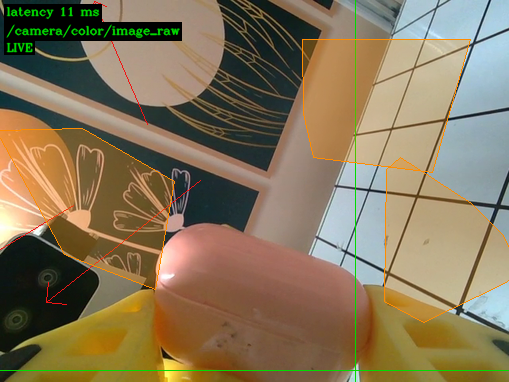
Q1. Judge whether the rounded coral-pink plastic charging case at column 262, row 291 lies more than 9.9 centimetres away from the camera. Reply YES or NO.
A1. NO.

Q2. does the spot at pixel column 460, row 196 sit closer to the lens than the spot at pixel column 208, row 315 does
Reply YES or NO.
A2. NO.

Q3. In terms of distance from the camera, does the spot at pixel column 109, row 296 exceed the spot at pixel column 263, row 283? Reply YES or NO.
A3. YES.

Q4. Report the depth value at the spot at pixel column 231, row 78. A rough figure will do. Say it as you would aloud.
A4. Sixty centimetres.

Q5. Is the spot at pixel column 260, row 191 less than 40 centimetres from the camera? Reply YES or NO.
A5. NO.

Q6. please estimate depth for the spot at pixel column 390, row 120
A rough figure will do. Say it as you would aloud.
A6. Forty-nine centimetres.

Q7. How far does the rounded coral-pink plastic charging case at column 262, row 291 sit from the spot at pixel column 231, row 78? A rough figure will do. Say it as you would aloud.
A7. Fifty-eight centimetres.

